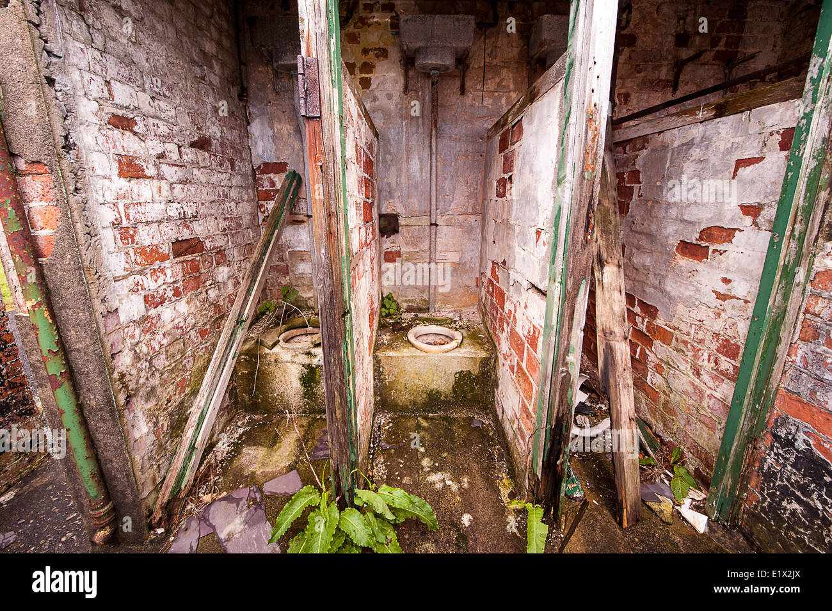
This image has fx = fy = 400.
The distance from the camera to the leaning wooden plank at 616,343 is 1.52m.
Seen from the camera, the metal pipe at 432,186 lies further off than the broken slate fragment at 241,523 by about 0.85m.
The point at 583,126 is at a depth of 1.16m.
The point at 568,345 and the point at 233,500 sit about 1.44m from each other.
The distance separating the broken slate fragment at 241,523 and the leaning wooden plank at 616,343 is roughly 1.58m.
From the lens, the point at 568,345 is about 1.31m away.
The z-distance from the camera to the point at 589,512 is 1.55m.
